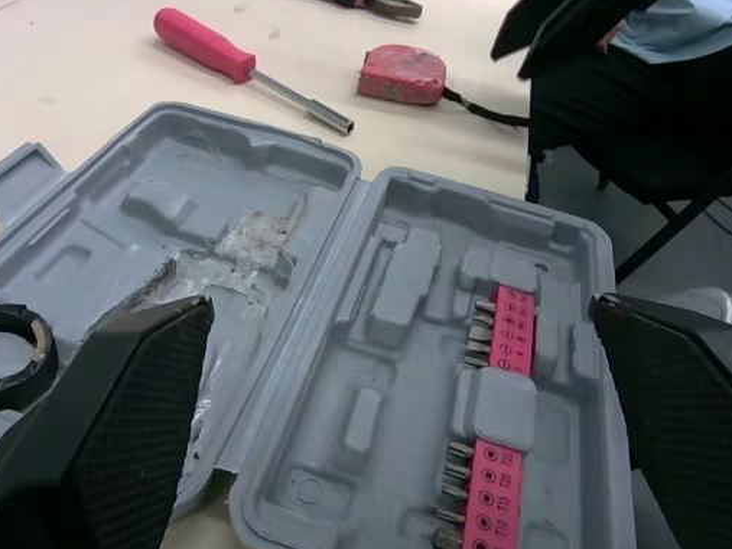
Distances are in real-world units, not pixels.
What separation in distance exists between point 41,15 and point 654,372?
0.484 metres

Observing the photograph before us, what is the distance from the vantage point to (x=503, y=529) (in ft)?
0.553

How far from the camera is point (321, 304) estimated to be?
8.93 inches

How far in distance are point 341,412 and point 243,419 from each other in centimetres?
3.4

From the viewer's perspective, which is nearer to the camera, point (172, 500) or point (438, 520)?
point (172, 500)

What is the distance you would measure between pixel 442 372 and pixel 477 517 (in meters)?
0.061

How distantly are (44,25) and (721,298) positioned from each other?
0.495 metres

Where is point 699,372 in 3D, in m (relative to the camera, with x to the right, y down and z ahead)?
(0.042, 0.012, 0.072)

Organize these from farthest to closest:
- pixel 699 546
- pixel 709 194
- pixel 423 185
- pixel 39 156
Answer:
1. pixel 709 194
2. pixel 423 185
3. pixel 39 156
4. pixel 699 546

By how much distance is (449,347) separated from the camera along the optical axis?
229 mm

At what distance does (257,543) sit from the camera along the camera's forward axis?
6.19 inches

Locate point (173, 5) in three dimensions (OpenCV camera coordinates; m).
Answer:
(-0.159, -0.222, 0.457)

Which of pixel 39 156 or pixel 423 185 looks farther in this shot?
pixel 423 185

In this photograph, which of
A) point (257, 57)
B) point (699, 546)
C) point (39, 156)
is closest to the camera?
point (699, 546)

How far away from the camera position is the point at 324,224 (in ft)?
0.862

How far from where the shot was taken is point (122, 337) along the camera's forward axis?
0.074m

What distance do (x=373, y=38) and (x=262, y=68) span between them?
0.114 meters

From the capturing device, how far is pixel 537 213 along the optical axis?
28.2 centimetres

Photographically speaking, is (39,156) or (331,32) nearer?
(39,156)

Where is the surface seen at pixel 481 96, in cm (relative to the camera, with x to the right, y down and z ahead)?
(8.6, -13.4, 42.2)

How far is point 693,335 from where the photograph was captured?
0.074m

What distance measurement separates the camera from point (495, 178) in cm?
34.6

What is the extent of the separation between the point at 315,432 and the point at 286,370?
0.025m
